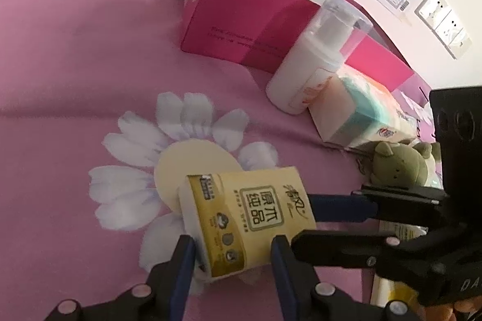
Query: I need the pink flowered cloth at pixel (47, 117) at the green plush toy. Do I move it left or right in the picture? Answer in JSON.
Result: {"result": "right"}
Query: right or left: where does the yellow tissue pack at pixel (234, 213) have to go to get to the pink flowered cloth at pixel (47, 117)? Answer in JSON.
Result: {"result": "left"}
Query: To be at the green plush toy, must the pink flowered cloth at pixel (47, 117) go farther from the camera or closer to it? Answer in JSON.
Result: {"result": "farther"}
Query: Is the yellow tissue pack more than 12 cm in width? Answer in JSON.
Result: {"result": false}
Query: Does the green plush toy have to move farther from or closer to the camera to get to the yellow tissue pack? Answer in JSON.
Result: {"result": "closer"}
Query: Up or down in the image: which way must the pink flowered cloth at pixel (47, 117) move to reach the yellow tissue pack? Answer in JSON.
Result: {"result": "down"}
